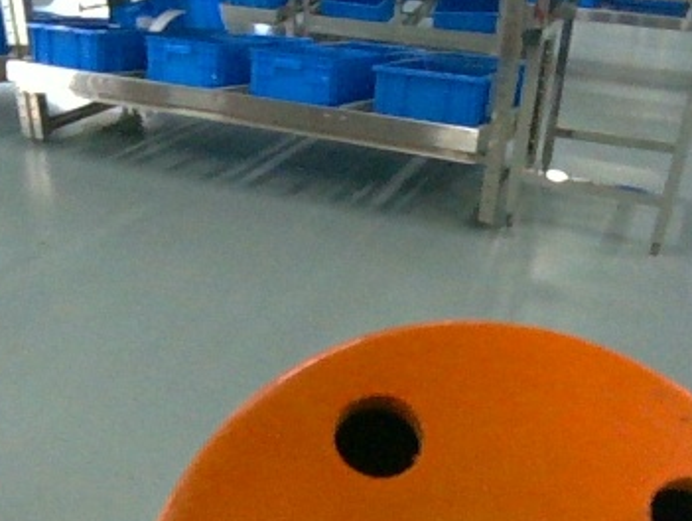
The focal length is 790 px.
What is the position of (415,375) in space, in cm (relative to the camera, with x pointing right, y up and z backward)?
(0.8, -1.4, -9.3)

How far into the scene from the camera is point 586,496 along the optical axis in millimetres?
84

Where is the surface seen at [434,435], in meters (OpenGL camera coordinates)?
(0.010, -0.020, -0.089)

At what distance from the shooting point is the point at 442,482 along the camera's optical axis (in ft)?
0.279

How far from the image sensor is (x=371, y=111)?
105.79 inches

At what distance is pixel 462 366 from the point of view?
0.094 meters

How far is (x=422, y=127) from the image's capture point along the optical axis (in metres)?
2.476

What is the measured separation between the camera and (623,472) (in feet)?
0.284

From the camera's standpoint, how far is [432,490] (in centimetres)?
8.4

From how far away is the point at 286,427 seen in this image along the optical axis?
0.088m

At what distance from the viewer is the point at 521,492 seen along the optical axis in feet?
0.277

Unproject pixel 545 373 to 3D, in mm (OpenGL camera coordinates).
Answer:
(23, -13, -94)
